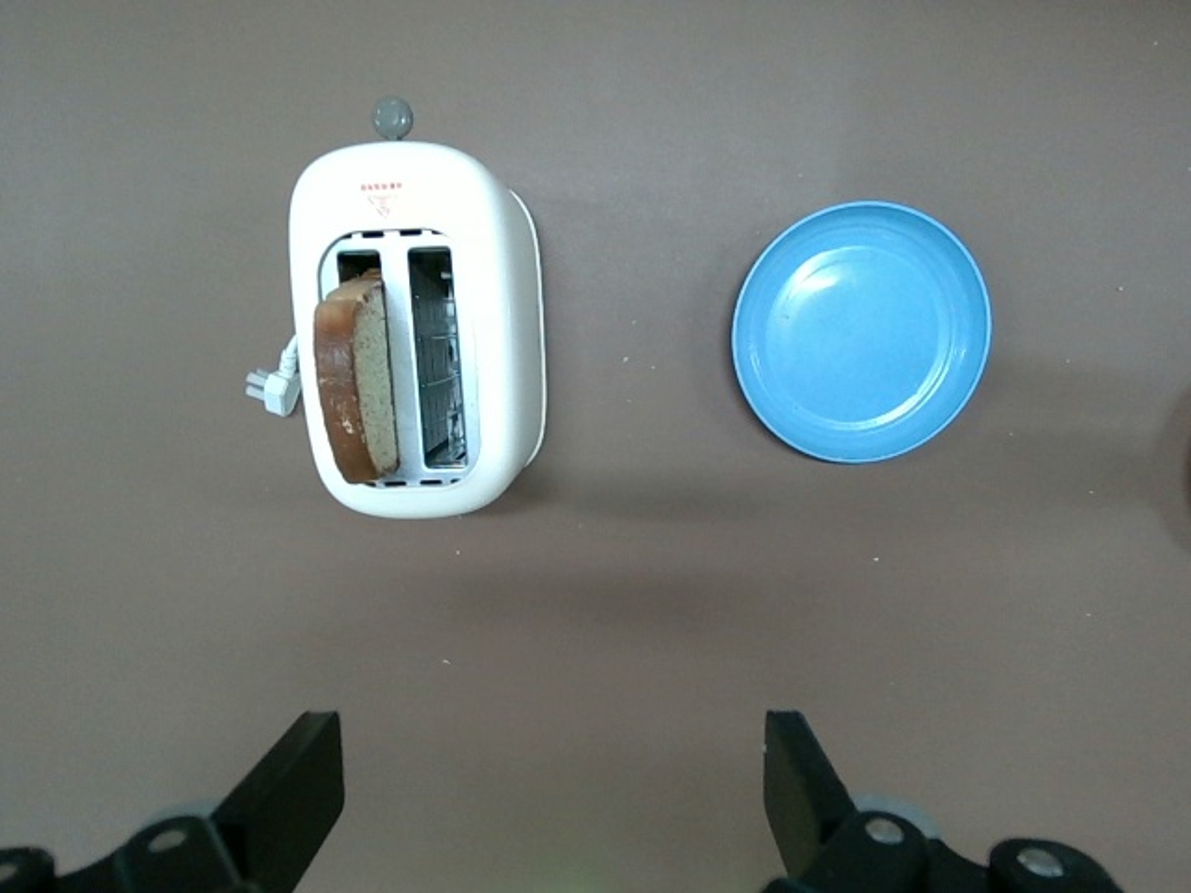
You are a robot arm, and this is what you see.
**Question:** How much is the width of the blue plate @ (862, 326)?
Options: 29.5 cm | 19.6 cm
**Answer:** 19.6 cm

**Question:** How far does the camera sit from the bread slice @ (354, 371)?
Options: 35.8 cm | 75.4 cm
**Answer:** 35.8 cm

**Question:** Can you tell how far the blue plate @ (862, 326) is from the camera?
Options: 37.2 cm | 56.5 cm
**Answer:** 56.5 cm

